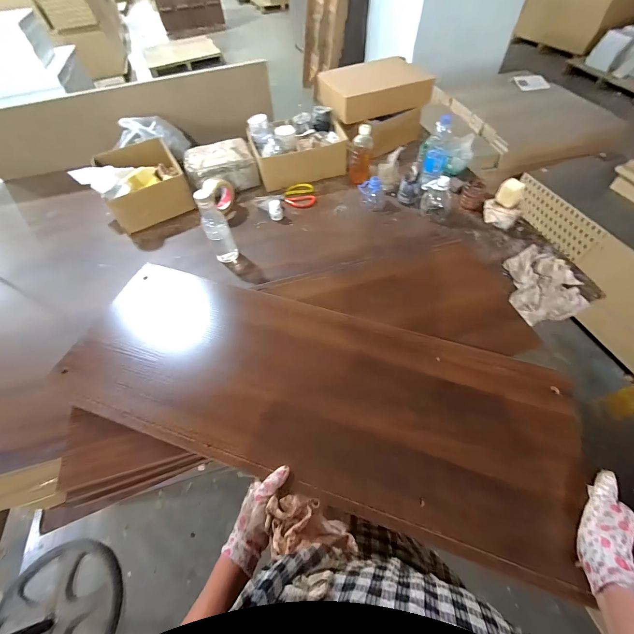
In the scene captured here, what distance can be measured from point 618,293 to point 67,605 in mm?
2525

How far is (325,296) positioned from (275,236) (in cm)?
36.1

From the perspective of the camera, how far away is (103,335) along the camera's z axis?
23.63 inches

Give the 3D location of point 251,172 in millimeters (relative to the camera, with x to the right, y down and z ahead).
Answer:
(-235, -518, 1030)

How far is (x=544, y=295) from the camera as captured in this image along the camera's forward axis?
0.706m

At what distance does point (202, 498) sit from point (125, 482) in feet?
2.655

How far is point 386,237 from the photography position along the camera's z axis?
0.915 m

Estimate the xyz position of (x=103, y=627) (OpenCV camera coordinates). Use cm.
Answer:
(-72.0, 104.8, 96.9)

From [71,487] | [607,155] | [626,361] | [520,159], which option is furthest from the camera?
[520,159]

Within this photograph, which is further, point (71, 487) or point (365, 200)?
point (365, 200)

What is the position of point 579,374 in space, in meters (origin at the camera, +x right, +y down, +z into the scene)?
(1.276, 0.281, 1.400)

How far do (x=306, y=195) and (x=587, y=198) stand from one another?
65.53 inches

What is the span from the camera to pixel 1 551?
109.8 centimetres

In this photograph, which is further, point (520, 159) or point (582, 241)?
point (520, 159)

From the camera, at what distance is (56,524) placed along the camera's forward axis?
824 mm

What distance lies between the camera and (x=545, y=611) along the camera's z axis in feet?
2.846

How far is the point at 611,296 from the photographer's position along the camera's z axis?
52.83 inches

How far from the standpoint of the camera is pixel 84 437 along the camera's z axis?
530mm

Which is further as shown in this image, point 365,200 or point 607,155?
point 607,155

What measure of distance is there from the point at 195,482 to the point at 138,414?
0.908m

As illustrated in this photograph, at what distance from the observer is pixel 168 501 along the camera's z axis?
1.196 meters

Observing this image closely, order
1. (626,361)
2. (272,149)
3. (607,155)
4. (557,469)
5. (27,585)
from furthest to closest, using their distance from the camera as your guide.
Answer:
(607,155)
(626,361)
(27,585)
(272,149)
(557,469)

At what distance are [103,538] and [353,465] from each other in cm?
126.4
